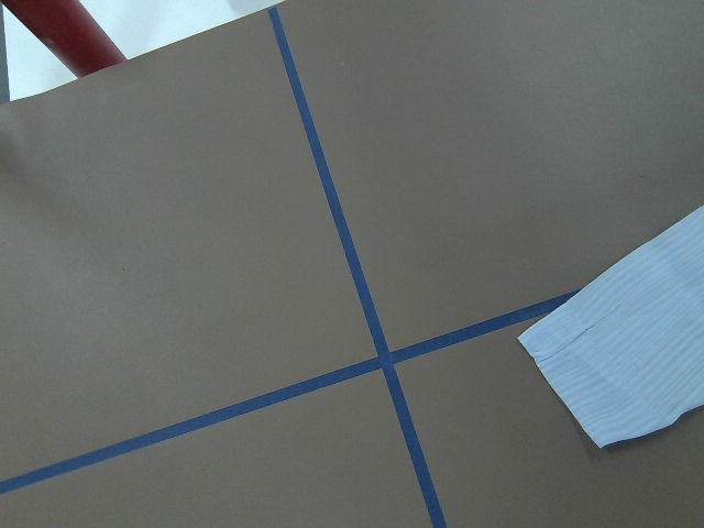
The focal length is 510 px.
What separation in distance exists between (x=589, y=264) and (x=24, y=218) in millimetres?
539

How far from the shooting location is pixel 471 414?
0.403 meters

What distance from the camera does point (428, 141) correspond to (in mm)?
478

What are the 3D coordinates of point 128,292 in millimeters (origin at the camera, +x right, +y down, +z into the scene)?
(-209, 23, 477)

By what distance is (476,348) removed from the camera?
417mm

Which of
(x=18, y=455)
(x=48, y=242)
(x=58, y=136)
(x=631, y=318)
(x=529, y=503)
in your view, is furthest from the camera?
(x=58, y=136)

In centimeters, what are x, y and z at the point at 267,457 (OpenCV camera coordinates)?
(-6.9, 15.4, 41.5)

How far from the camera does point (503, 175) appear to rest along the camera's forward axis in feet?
1.501

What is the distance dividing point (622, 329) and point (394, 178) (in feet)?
0.749

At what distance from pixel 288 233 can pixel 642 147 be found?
32.2 cm

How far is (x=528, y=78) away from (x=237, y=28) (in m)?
0.309

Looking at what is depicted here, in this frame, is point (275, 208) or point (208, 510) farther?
point (275, 208)

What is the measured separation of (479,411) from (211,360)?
0.229 m

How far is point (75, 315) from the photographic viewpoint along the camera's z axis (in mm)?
477

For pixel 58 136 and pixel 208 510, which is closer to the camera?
pixel 208 510

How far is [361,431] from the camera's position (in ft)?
1.348

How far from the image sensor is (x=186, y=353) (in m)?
0.451

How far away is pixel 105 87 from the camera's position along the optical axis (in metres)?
0.553

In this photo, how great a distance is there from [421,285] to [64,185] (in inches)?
14.86

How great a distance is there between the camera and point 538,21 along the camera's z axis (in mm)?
500

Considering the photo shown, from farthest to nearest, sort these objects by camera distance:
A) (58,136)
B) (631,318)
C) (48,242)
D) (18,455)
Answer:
(58,136)
(48,242)
(18,455)
(631,318)

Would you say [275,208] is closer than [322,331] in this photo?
No

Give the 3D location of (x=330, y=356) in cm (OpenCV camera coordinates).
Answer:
(-1.9, 7.6, 43.2)
